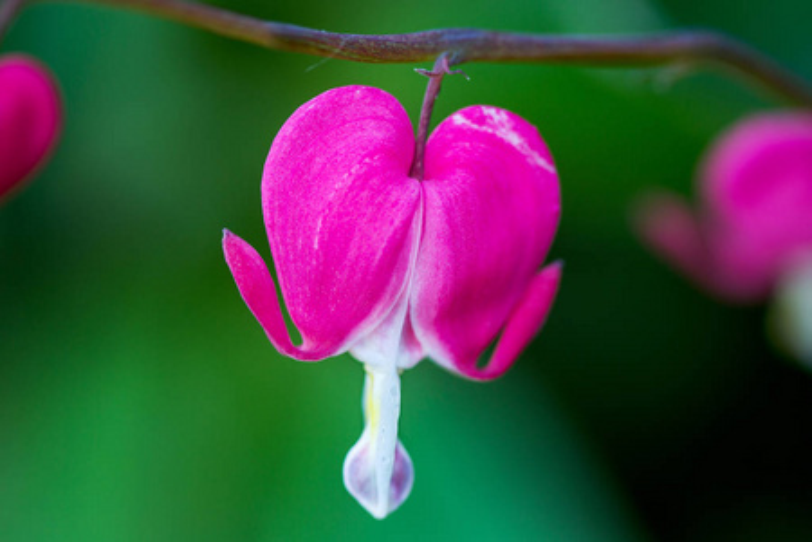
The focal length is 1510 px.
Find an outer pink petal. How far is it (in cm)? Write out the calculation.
Position in the image: (480, 237)
Endpoints: (462, 374), (498, 111)
Apparent span = √((498 − 462)² + (374 − 111)²) = 265 px
True span ≈ 1.8 cm
Distance = focal length × true span / apparent span = 1510 × 1.8 / 265 = 10.3 cm
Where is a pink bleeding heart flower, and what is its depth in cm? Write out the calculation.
Position in the image: (401, 253)
Endpoints: (365, 506), (397, 102)
Apparent span = √((397 − 365)² + (506 − 102)²) = 405 px
True span ≈ 2.8 cm
Distance = focal length × true span / apparent span = 1510 × 2.8 / 405 = 10.4 cm
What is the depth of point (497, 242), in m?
0.105
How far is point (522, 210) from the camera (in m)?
0.106
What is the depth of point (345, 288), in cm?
10.4
